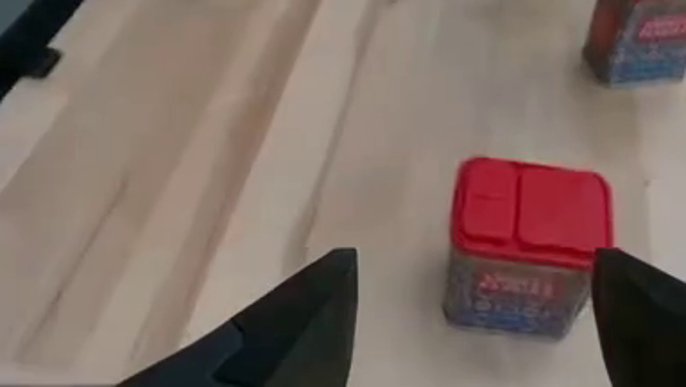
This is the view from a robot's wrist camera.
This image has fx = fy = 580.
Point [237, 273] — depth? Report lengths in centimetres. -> About 31.9cm from the camera.
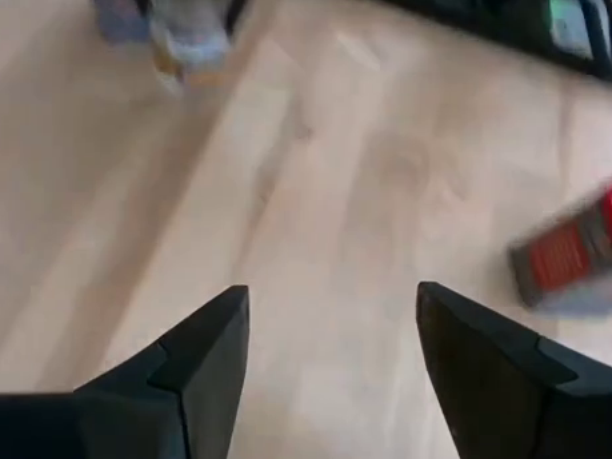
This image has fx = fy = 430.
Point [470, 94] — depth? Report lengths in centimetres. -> About 33.3cm from the camera.
